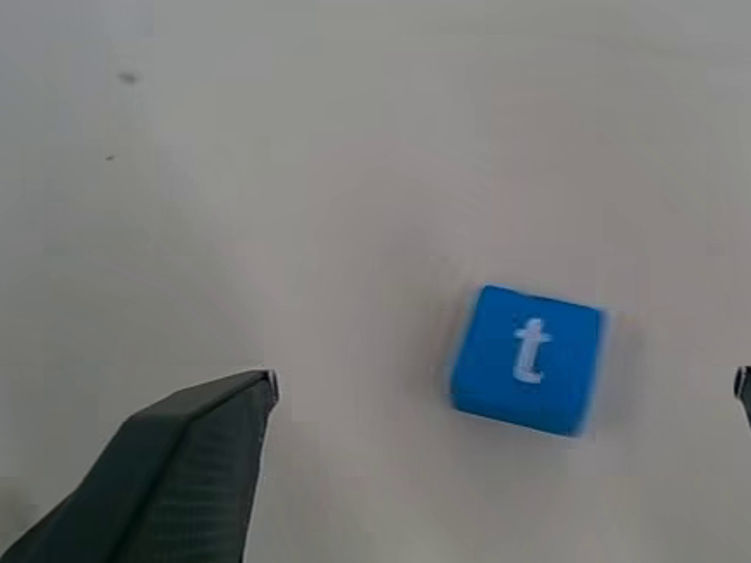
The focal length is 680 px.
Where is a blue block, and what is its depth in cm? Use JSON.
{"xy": [525, 368], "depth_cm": 16.3}
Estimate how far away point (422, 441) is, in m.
0.170
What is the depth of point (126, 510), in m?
0.062
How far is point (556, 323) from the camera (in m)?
0.169
